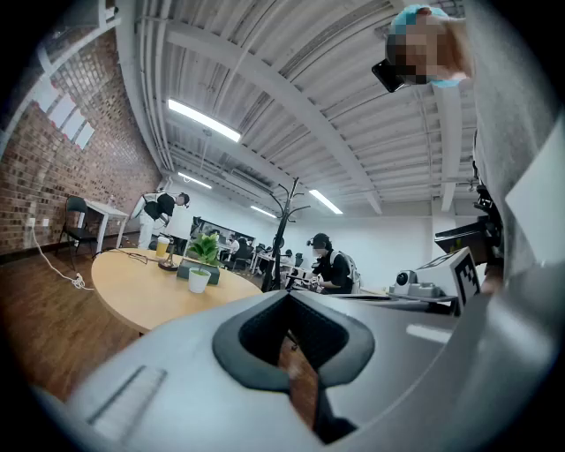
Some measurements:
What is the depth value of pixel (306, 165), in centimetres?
287.3 centimetres.
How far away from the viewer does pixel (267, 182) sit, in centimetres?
405.1 centimetres.
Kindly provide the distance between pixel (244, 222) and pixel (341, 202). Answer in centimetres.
397.3 centimetres.
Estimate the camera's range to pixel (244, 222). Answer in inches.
222.5 inches.
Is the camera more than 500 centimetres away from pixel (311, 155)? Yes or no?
No.
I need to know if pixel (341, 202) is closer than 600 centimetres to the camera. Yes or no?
Yes.
